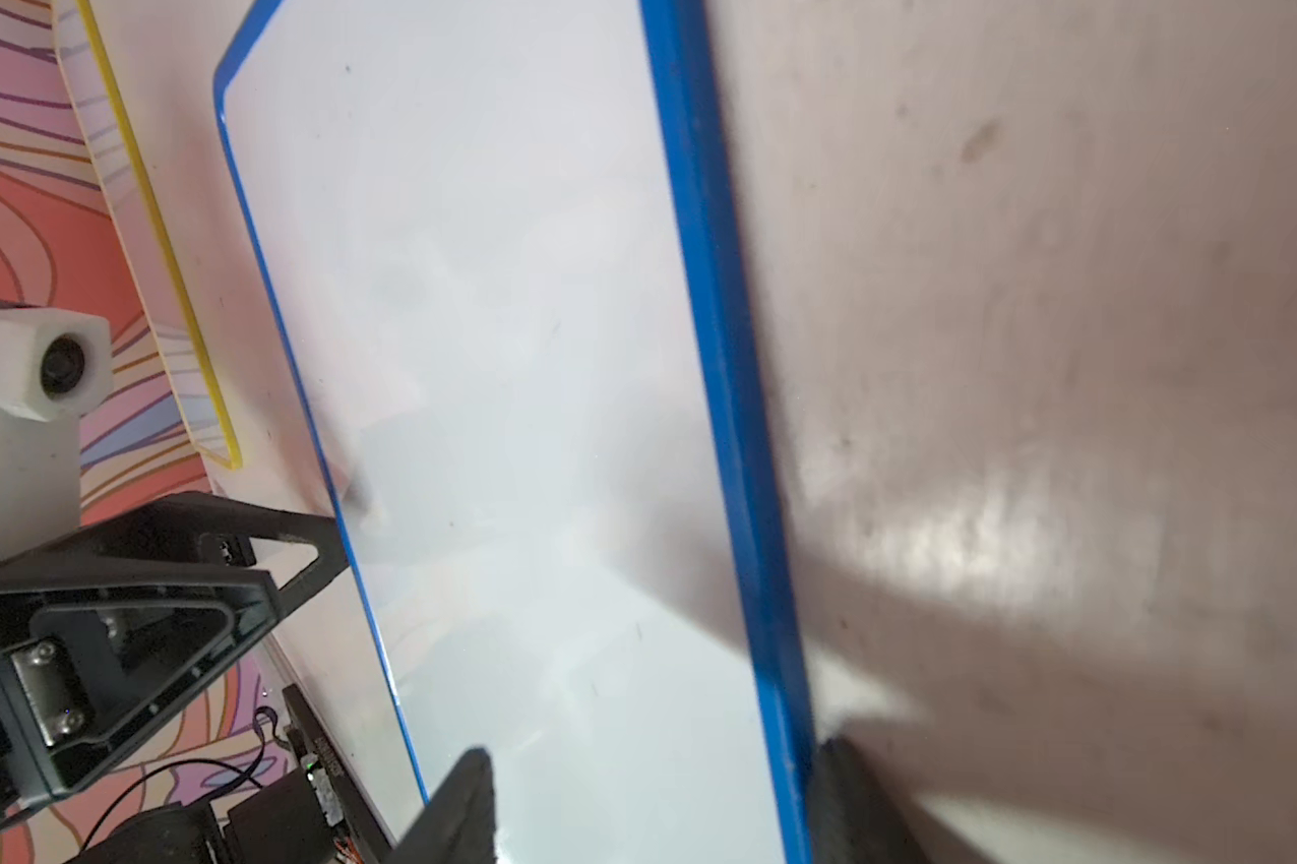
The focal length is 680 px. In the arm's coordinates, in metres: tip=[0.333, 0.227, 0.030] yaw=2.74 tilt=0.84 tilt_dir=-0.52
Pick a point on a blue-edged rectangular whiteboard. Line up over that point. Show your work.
Blue-edged rectangular whiteboard: at (471, 101)
Going straight down, the gripper lands at: (754, 711)
Error right in the image ~ -0.058 m
Error up in the image ~ 0.083 m
Image right, in the arm's axes = (cos(yaw), sin(yaw)) = (cos(2.74), sin(2.74)) = (-0.920, 0.391)
Image up, in the arm's axes = (-sin(yaw), cos(yaw)) = (-0.391, -0.920)
Move = error right * image right + error up * image up = -0.058 * (-0.920, 0.391) + 0.083 * (-0.391, -0.920) = (0.021, -0.099) m
New position = tip + move = (0.333, 0.227) + (0.021, -0.099) = (0.354, 0.128) m
Length of the move = sqrt(0.021**2 + (-0.099)**2) = 0.101 m
Lined up before moving (within 0.02 m)? 0.101 >= 0.02, so no
